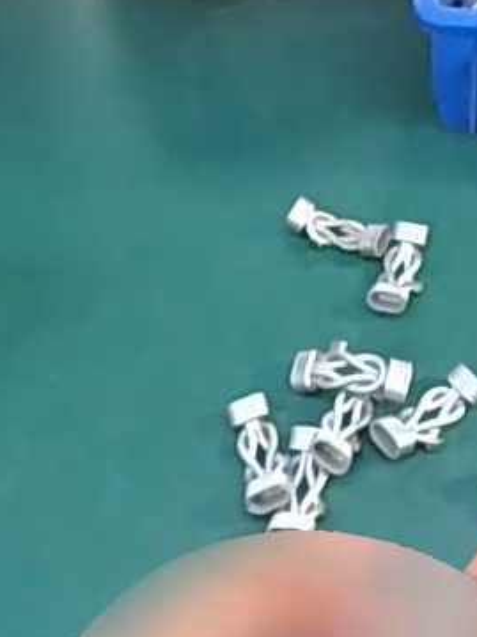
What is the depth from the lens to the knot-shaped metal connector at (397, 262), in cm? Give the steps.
Edge pixels: (417, 223), (385, 315)
Real span across the line of sight ~ 4.0 cm
Span in the image = sqrt((417 - 385)**2 + (315 - 223)**2) = 97 px
Focal length ~ 1000 px
Distance from the camera = focal length * real span / span in the image = 1000 * 4.0 / 97 = 41.2 cm
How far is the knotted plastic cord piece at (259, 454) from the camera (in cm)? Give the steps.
Edge pixels: (247, 395), (270, 517)
Real span across the line of sight ~ 4.4 cm
Span in the image = sqrt((270 - 247)**2 + (517 - 395)**2) = 124 px
Distance from the camera = focal length * real span / span in the image = 1000 * 4.4 / 124 = 35.5 cm
